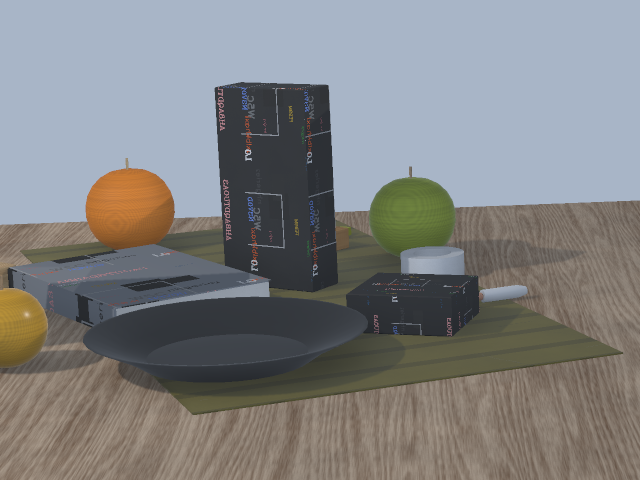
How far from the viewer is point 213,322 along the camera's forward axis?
1400 mm

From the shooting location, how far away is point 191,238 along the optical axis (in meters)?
1.784

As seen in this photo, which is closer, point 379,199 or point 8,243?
point 379,199

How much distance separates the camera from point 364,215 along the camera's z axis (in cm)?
186.6

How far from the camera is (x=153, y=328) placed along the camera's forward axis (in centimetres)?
138.1

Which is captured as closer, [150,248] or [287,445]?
[287,445]

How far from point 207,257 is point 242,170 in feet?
0.544

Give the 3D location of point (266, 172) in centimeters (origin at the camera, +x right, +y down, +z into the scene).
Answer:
(-4.4, -5.5, 153.4)

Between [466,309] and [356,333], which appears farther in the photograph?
[466,309]

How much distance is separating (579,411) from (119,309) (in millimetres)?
400

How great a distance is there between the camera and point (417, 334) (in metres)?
1.373

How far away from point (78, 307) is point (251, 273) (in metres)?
0.167

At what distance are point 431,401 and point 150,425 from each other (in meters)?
0.181

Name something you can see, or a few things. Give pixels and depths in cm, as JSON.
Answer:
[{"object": "plug", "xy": [502, 293], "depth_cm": 146.7}]

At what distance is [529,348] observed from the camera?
1.322 meters

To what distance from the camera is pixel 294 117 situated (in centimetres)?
150.7

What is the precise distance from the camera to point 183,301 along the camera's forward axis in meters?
1.441

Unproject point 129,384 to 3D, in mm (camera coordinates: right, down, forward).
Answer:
(-130, 99, 1283)
